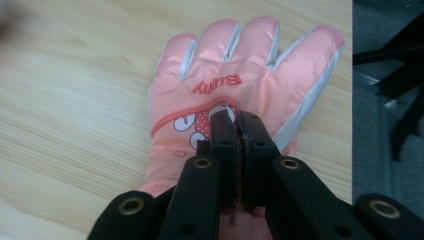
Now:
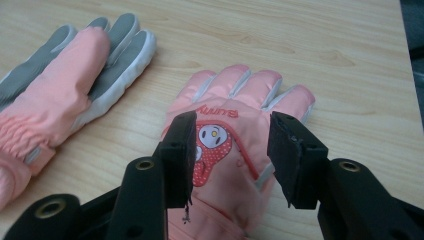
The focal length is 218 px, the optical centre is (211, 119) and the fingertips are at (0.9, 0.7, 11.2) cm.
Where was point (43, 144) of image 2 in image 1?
out of view
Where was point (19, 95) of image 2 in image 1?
out of view
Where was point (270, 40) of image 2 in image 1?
[193, 19]
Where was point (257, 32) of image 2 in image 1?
[179, 7]
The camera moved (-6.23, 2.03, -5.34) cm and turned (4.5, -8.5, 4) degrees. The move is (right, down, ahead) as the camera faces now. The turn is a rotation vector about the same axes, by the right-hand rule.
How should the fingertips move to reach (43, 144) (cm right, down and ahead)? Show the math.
Same point in image 1: out of view, so can't triangulate
Depth by eye ~ 16.0 cm
Right of the camera ~ -12.5 cm
Down from the camera ~ 1.8 cm
From the fingertips = (right, down, depth) - fingertips = (-12.5, 1.8, 16.0) - (0.9, 0.7, 11.2) = (-13.4, 1.1, 4.8) cm
Between the fingers? no
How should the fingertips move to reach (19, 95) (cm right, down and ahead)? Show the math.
Same point in image 1: out of view, so can't triangulate
Depth by eye ~ 16.4 cm
Right of the camera ~ -14.6 cm
Down from the camera ~ -1.8 cm
From the fingertips = (right, down, depth) - fingertips = (-14.6, -1.8, 16.4) - (0.9, 0.7, 11.2) = (-15.5, -2.5, 5.2) cm
Between the fingers? no
